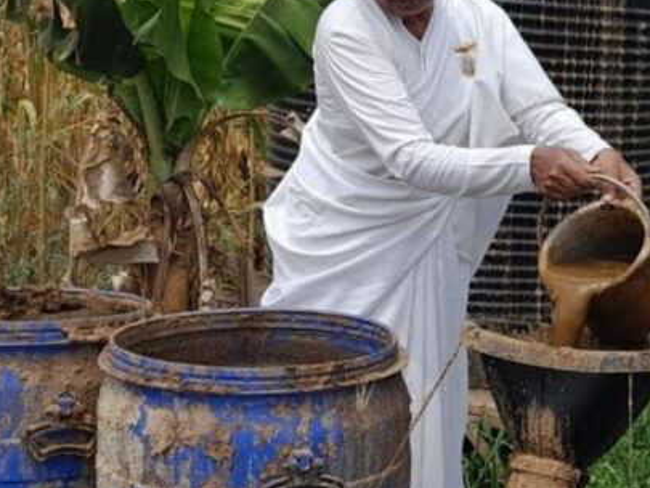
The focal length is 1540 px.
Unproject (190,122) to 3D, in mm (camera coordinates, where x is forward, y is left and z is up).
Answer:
(4978, 434, 390)

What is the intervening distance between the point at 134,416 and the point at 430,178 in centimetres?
89

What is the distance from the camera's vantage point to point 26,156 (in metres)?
6.88

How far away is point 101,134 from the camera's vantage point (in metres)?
5.31

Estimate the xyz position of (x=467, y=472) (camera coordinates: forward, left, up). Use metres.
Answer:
(5.35, -0.50, -0.80)

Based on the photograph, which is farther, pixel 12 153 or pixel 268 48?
pixel 12 153

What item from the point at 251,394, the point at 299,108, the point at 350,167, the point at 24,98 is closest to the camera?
the point at 251,394

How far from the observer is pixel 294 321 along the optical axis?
381cm

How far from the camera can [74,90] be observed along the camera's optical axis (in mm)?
7168

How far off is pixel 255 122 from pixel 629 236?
2.99m

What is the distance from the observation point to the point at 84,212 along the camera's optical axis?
5.16 m

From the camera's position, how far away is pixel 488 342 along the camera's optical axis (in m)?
3.59

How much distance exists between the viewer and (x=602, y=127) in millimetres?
5946

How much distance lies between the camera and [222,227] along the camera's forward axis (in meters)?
6.41

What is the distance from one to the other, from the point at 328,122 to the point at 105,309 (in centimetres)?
79

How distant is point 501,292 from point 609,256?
7.01 ft

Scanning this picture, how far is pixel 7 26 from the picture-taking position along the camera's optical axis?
719 centimetres

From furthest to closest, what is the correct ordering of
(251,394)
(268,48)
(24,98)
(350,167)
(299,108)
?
(24,98) → (299,108) → (268,48) → (350,167) → (251,394)

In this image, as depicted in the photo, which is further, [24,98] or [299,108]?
[24,98]

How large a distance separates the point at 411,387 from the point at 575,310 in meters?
0.60

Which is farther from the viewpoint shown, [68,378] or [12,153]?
[12,153]

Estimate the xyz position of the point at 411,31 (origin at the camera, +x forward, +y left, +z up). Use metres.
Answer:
(3.85, -0.22, 0.53)

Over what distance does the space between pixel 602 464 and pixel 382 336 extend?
2084mm
